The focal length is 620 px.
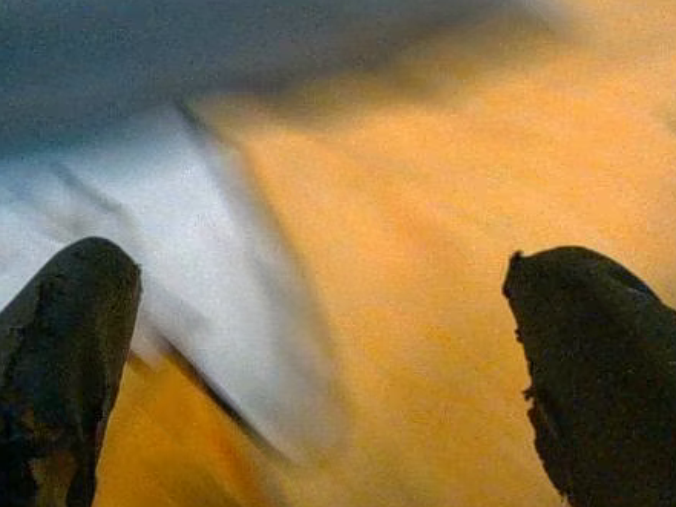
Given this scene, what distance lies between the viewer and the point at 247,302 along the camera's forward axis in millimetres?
233

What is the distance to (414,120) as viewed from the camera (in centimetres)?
26.5

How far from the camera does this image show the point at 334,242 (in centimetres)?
23.4

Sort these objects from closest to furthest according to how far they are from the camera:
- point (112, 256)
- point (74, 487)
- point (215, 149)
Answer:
point (74, 487), point (112, 256), point (215, 149)

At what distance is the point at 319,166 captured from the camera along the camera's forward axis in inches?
9.79

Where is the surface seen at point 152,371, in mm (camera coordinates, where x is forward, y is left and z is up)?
(233, 70, -44)

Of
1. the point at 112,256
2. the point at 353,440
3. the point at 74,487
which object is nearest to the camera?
the point at 74,487

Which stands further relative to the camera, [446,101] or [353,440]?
[446,101]

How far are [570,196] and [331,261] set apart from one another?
0.095 m

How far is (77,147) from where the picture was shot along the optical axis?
10.33 inches

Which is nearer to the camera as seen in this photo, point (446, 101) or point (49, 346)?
point (49, 346)

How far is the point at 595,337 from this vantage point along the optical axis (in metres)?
0.084

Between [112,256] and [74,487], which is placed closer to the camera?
[74,487]

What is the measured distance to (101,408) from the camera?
7.7 centimetres

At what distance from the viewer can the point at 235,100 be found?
0.271 meters

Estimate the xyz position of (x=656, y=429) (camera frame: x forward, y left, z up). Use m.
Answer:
(0.074, -0.035, -0.019)

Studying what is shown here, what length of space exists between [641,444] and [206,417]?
0.586 ft

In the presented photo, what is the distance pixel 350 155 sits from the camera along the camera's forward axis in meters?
0.250

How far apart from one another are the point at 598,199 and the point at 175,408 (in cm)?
17.7

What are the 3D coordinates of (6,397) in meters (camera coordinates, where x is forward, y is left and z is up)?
(0.061, 0.033, -0.015)

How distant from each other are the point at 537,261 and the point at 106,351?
0.065m

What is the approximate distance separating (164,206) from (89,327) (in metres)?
0.179

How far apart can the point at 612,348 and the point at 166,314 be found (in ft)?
0.602
